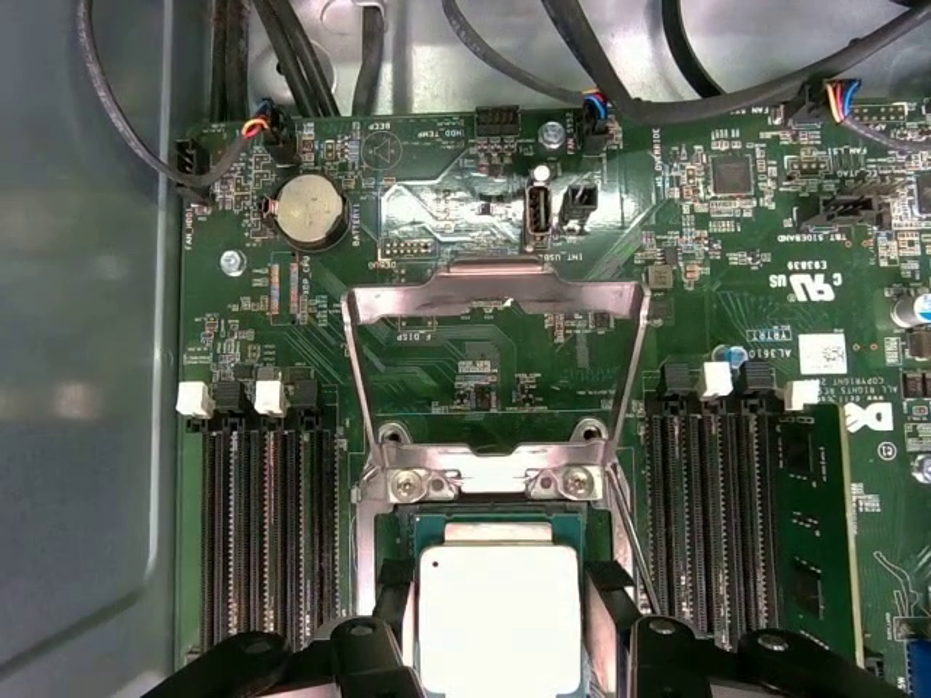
Looking through the camera, how would the green circuit board located at (716, 214) have to move, left/right, up/down and forward/back, to end up at the chip located at (732, 170)? (in centimeters) Use signs: + is right and down and forward. Answer: 0.5, -1.3, 0.1
is a 2.8 cm opening between the fingers wide enough for the chip located at (732, 170)? (yes/no) Answer: yes
